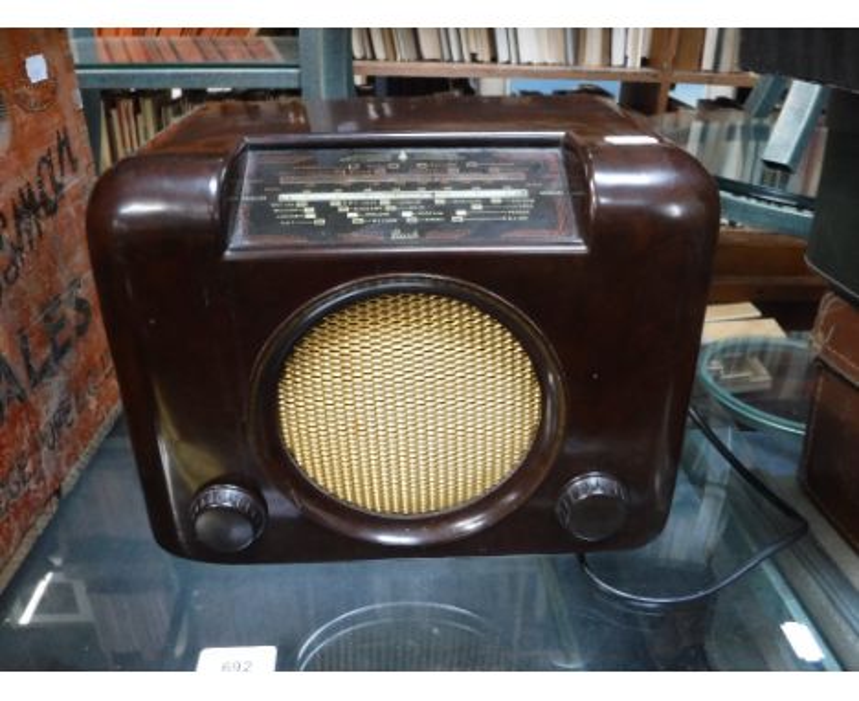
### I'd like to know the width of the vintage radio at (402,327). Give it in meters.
0.318

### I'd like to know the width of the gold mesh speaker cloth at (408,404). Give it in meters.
0.144

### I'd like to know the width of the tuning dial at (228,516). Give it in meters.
0.041

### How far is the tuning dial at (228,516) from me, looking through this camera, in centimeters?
70.6

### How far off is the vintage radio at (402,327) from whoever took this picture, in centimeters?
68.4

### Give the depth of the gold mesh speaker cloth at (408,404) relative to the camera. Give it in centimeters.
70.1

